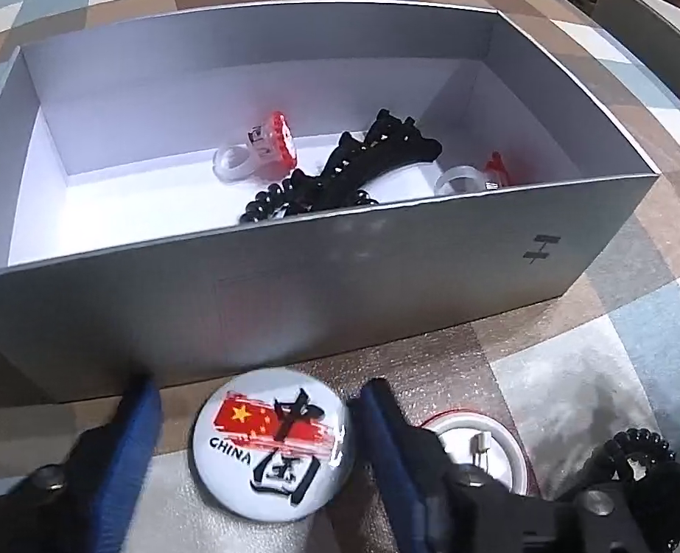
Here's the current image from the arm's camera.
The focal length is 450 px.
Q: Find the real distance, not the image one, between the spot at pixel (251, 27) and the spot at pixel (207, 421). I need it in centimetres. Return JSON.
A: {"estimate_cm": 12.2}
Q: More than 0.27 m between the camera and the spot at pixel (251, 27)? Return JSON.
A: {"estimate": false}
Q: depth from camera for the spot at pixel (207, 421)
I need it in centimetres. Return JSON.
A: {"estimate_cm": 10.7}
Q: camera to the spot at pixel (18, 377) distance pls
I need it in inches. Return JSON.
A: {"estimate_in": 4.4}
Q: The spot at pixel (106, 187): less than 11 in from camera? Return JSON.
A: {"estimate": true}
